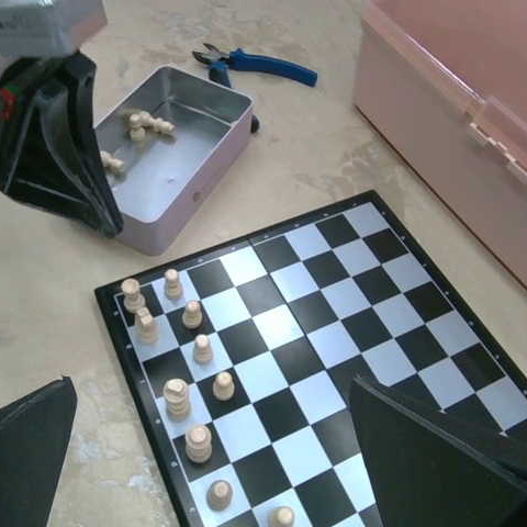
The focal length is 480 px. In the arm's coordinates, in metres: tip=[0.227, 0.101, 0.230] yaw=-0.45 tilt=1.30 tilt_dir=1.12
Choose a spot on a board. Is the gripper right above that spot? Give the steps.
Board: at (333, 306)
Where the gripper would land: (204, 488)
Error right in the image ≈ 0.106 m
Error up in the image ≈ 0.140 m
Image right, in the arm's axes = (cos(yaw), sin(yaw)) = (cos(-0.45), sin(-0.45)) = (0.900, -0.435)
Image up, in the arm's axes = (-sin(yaw), cos(yaw)) = (0.435, 0.900)
Move = error right * image right + error up * image up = 0.106 * (0.900, -0.435) + 0.140 * (0.435, 0.900) = (0.156, 0.080) m
Goal = tip + move = (0.227, 0.101) + (0.156, 0.080) = (0.383, 0.181) m
Distance to move = sqrt(0.156^2 + 0.080^2) = 0.175 m
Lined up (within 0.02 m)? 0.175 >= 0.02, so no
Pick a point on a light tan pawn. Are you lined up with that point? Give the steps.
Light tan pawn: at (193, 310)
Where the gripper would land: (204, 488)
Error right in the image ≈ -0.010 m
Error up in the image ≈ 0.125 m
Image right, in the arm's axes = (cos(yaw), sin(yaw)) = (cos(-0.45), sin(-0.45)) = (0.900, -0.435)
Image up, in the arm's axes = (-sin(yaw), cos(yaw)) = (0.435, 0.900)
Move = error right * image right + error up * image up = -0.010 * (0.900, -0.435) + 0.125 * (0.435, 0.900) = (0.045, 0.117) m
Goal = tip + move = (0.227, 0.101) + (0.045, 0.117) = (0.272, 0.218) m
Distance to move = sqrt(0.045^2 + 0.117^2) = 0.125 m
Lined up (within 0.02 m)? 0.125 >= 0.02, so no
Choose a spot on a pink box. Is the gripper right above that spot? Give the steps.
Pink box: at (514, 90)
Where the gripper would land: (204, 488)
Error right in the image ≈ 0.233 m
Error up in the image ≈ 0.262 m
Image right, in the arm's axes = (cos(yaw), sin(yaw)) = (cos(-0.45), sin(-0.45)) = (0.900, -0.435)
Image up, in the arm's axes = (-sin(yaw), cos(yaw)) = (0.435, 0.900)
Move = error right * image right + error up * image up = 0.233 * (0.900, -0.435) + 0.262 * (0.435, 0.900) = (0.324, 0.134) m
Goal = tip + move = (0.227, 0.101) + (0.324, 0.134) = (0.551, 0.235) m
Distance to move = sqrt(0.324^2 + 0.134^2) = 0.351 m
Lined up (within 0.02 m)? 0.351 >= 0.02, so no
